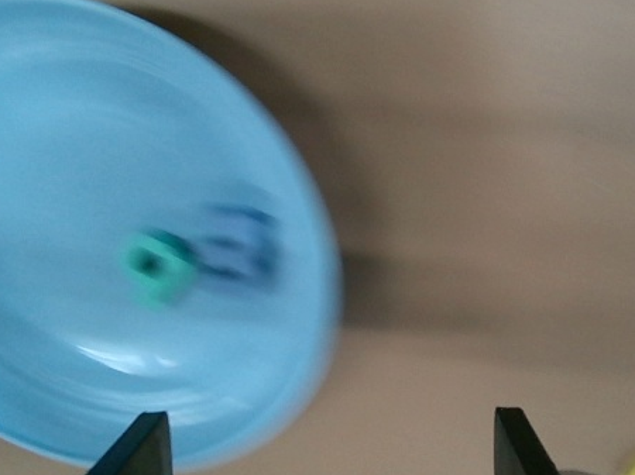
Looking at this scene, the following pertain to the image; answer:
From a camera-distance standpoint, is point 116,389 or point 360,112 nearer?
point 360,112

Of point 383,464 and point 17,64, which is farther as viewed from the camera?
point 383,464

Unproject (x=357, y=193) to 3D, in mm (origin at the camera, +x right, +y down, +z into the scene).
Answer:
(16, -17, 209)

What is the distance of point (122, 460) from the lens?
0.427 feet

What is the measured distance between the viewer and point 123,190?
22.2 cm

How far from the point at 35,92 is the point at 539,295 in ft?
0.682

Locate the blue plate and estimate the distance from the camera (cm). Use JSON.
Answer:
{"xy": [41, 165], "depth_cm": 22.4}

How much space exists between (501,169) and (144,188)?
5.40 inches

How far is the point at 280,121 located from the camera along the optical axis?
0.666 ft

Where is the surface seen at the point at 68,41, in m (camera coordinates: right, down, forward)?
(-0.087, -0.069, 0.196)

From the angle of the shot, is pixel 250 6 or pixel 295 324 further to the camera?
pixel 295 324

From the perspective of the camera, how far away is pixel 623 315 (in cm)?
20.8

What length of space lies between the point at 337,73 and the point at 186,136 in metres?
0.061

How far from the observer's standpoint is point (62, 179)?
22.5 centimetres

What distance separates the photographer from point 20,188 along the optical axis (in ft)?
0.756

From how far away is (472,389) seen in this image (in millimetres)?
235

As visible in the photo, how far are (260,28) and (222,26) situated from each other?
0.045 ft

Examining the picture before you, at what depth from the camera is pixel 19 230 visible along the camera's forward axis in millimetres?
239
